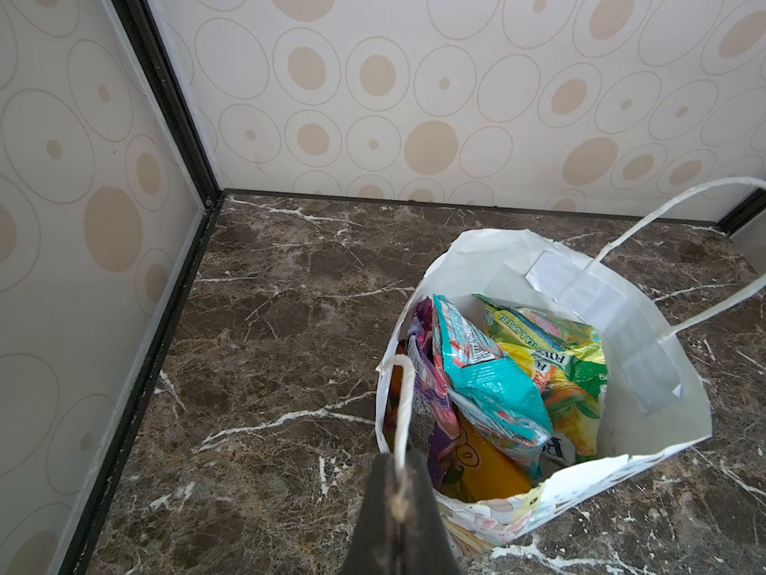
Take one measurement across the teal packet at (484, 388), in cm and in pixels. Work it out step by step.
Real size ≈ 5.5 cm
Opposite edges: (461, 412), (513, 361)
Apparent size = √((513 - 461)² + (412 - 361)²) = 73 px
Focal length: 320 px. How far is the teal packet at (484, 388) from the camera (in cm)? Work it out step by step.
Distance from the camera = focal length · real size / apparent size = 320 · 5.5 / 73 = 24.1 cm
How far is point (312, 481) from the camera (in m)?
0.382
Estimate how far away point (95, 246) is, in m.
0.399
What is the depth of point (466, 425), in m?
0.237
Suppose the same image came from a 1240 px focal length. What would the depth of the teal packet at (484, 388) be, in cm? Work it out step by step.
Distance from the camera = focal length · real size / apparent size = 1240 · 5.5 / 73 = 93.4 cm
